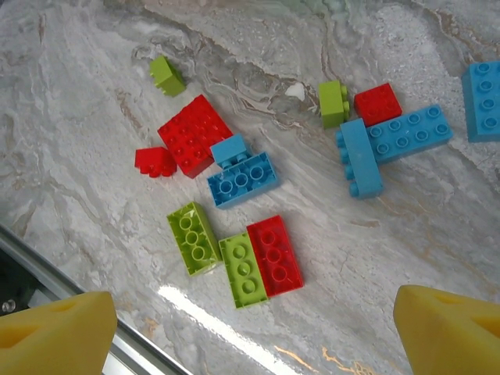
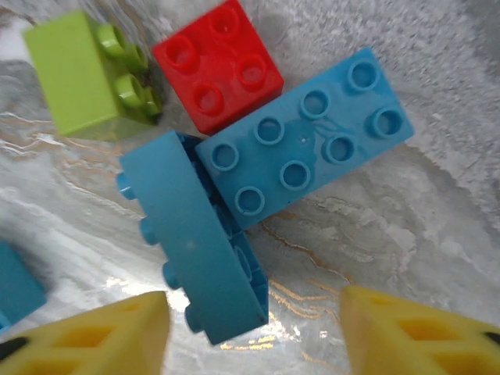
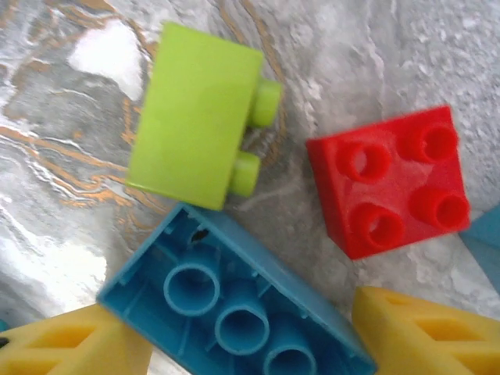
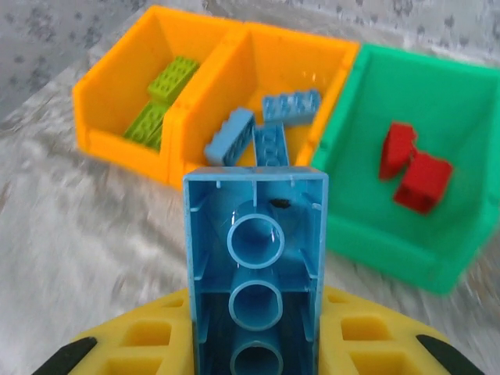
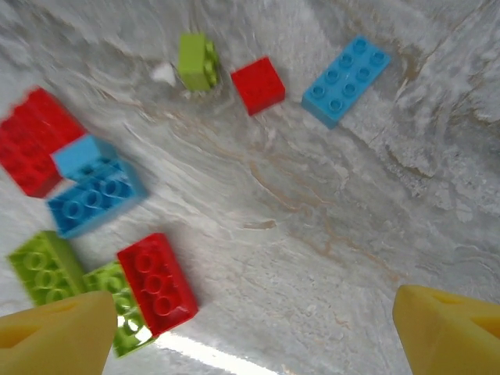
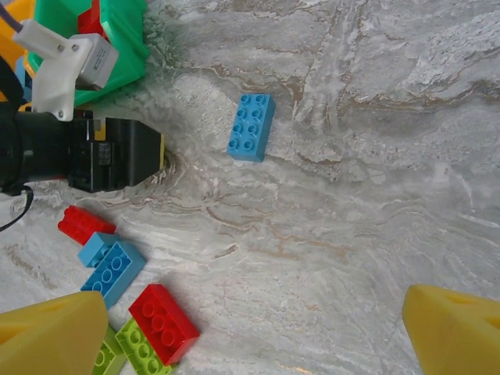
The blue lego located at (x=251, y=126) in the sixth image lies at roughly 287 mm from the camera.
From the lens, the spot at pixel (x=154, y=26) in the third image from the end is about 348 mm away.
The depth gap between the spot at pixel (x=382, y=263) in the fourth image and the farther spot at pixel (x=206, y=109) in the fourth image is 57 mm.
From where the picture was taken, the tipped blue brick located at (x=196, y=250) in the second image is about 89 mm away.
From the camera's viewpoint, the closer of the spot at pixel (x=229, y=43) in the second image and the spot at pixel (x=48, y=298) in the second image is the spot at pixel (x=229, y=43) in the second image.
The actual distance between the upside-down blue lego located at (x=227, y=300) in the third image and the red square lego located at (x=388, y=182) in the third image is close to 48 mm.
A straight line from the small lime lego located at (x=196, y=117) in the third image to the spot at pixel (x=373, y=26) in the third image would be 63 mm long.
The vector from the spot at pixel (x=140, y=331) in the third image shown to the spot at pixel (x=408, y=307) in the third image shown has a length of 64 mm.
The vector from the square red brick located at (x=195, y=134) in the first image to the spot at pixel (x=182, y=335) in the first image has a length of 198 mm.
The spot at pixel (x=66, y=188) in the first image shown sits 371 mm from the camera.
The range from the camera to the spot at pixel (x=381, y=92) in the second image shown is 94 mm.
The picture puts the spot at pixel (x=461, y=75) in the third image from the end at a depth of 251 mm.
